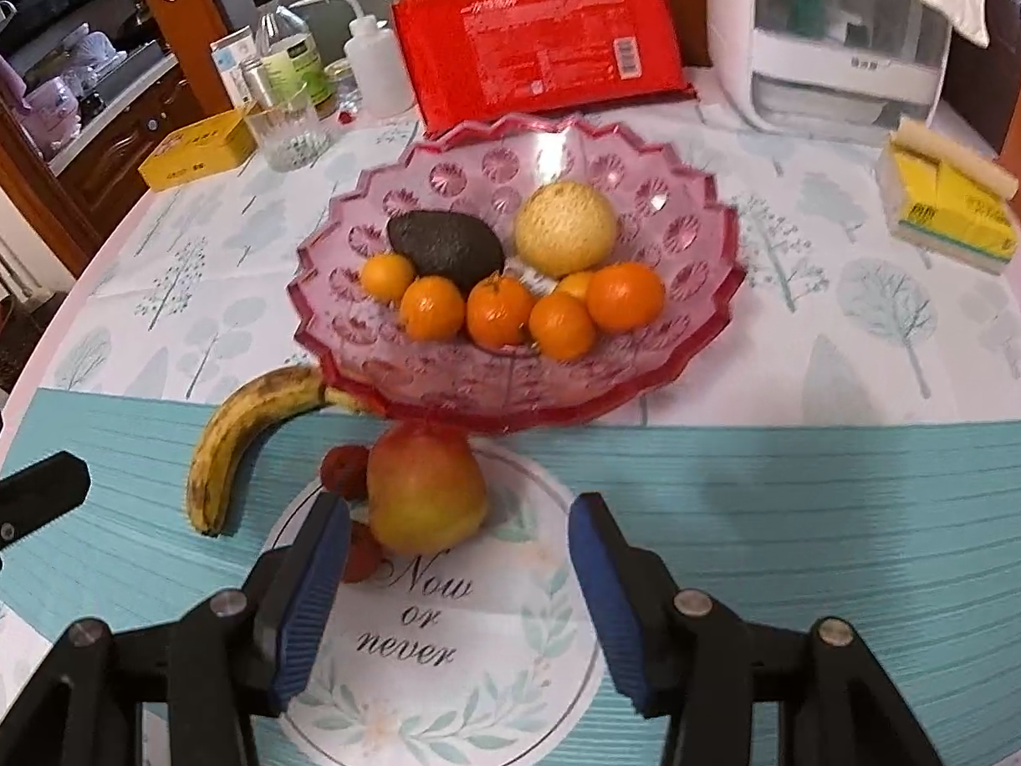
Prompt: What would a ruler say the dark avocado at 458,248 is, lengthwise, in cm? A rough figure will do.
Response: 8 centimeters.

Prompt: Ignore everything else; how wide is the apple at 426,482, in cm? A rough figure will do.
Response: 6 centimeters.

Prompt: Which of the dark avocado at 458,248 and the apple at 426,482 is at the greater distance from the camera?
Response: The dark avocado.

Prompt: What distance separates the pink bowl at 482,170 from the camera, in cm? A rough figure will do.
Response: 38 centimeters.

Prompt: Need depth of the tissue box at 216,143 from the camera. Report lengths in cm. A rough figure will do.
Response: 56 centimeters.

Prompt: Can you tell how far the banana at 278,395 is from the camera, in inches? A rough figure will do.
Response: 12 inches.

